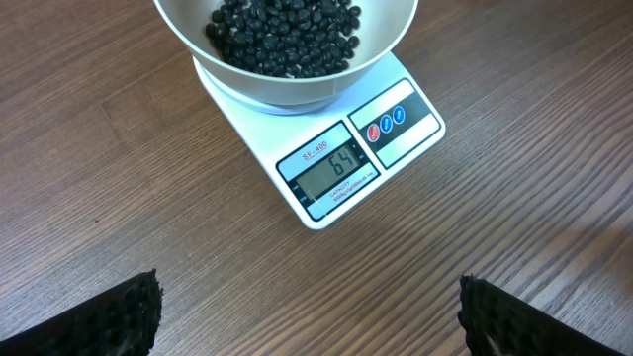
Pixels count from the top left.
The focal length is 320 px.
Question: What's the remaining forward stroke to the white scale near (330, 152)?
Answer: About 6.7 in along the axis.

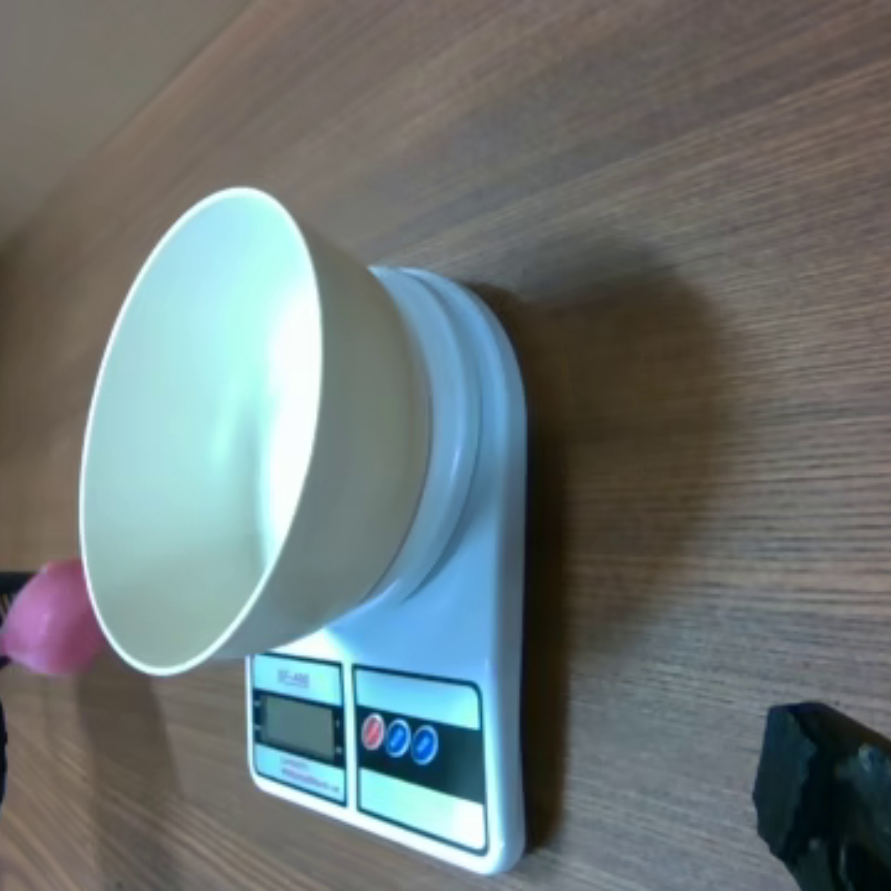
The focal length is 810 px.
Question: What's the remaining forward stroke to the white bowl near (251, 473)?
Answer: About 9.5 in along the axis.

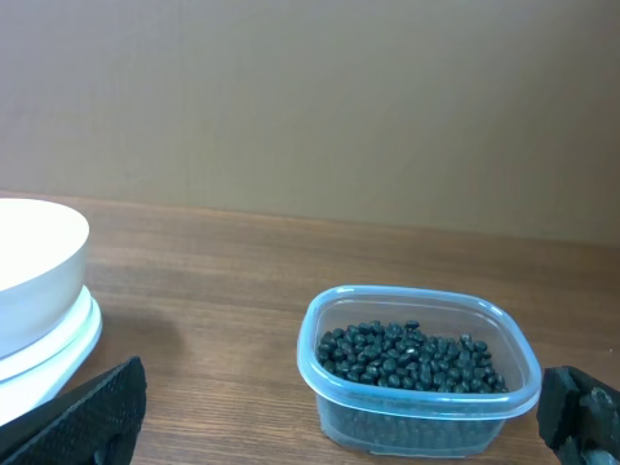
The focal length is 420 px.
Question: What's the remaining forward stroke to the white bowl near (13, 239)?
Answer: About 9.7 in along the axis.

